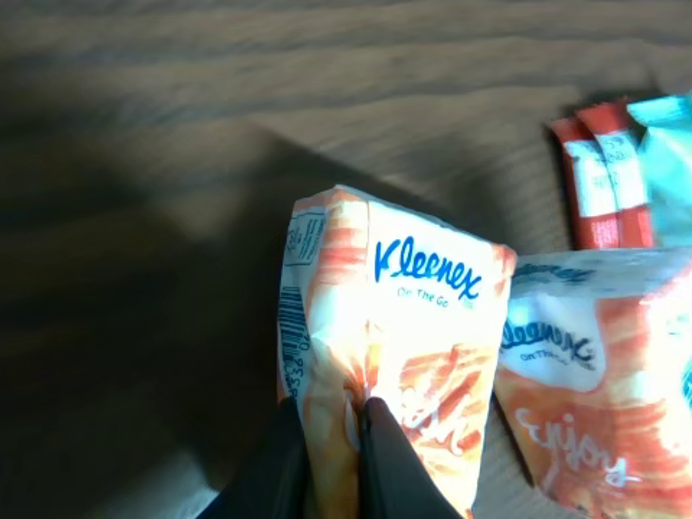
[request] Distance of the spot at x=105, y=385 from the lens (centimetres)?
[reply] About 9.1 cm from the camera.
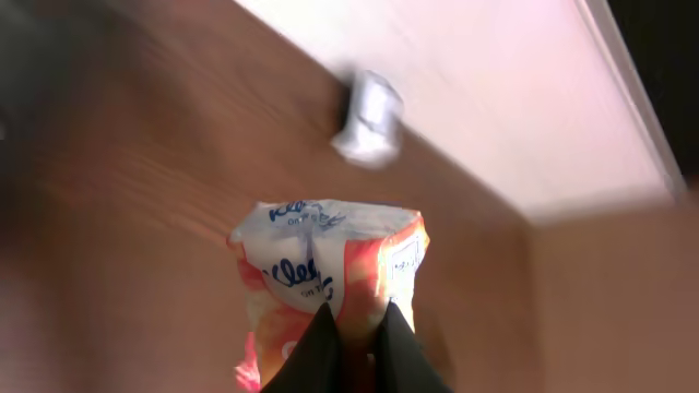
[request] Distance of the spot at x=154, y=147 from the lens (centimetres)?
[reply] About 39.7 cm from the camera.
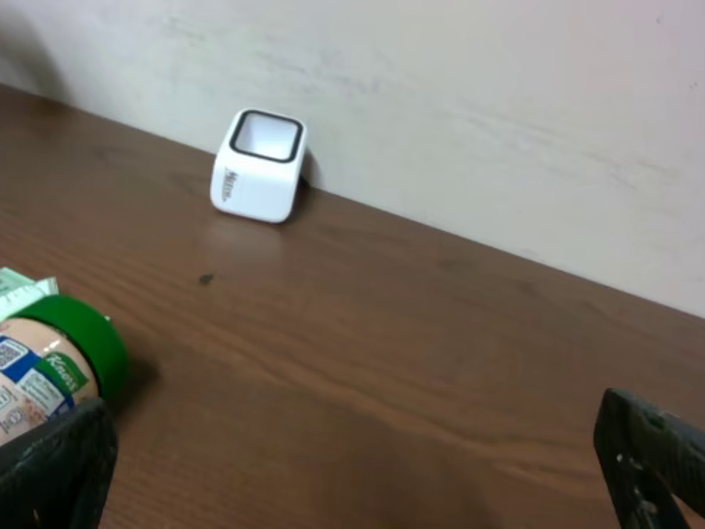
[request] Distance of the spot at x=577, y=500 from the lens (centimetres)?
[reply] About 30.5 cm from the camera.
